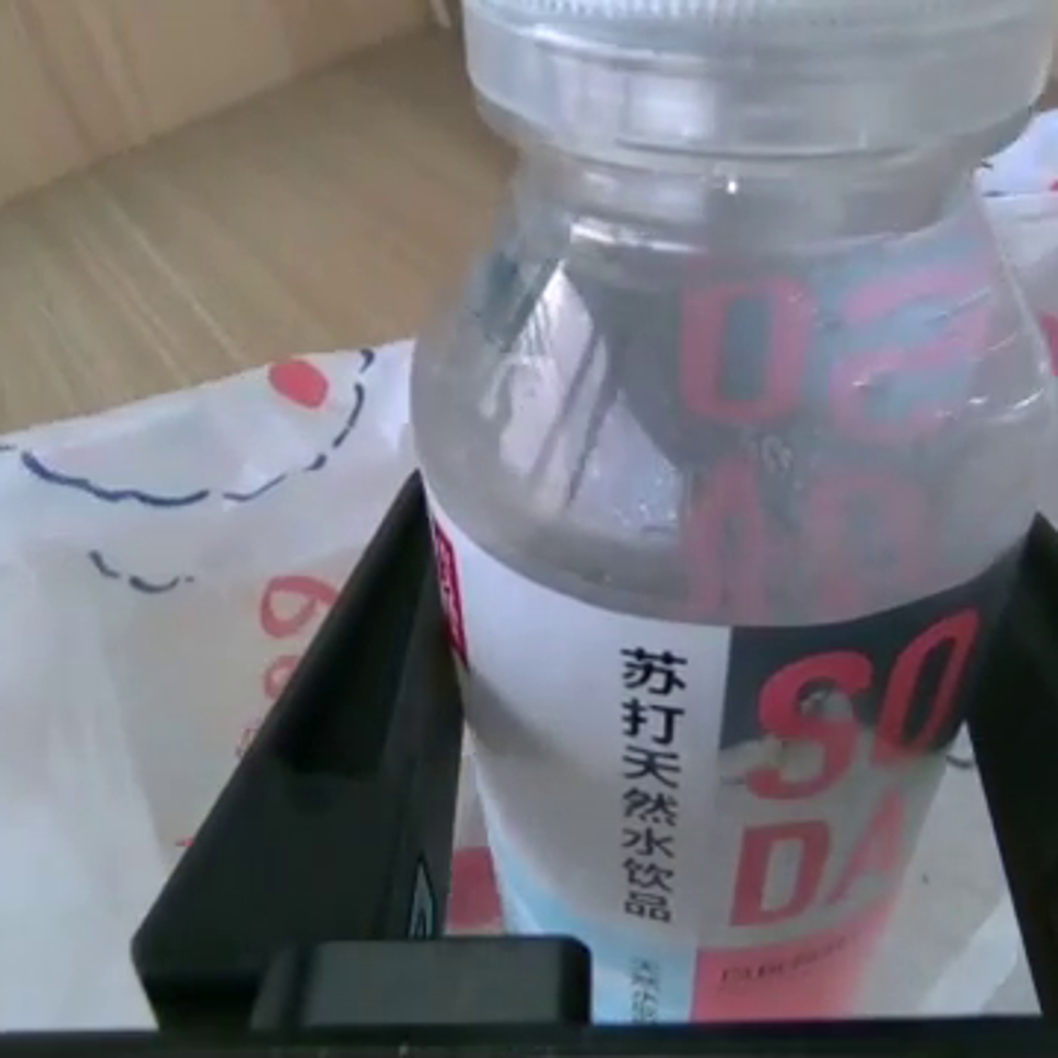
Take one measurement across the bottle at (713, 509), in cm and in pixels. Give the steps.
Physical size ≈ 5.3 cm
Edge pixels: (432, 508), (1032, 512)
Size in the image = √((1032 − 432)² + (512 − 508)²) = 600 px
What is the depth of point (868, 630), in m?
0.078
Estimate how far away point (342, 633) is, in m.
0.096
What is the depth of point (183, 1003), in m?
0.067
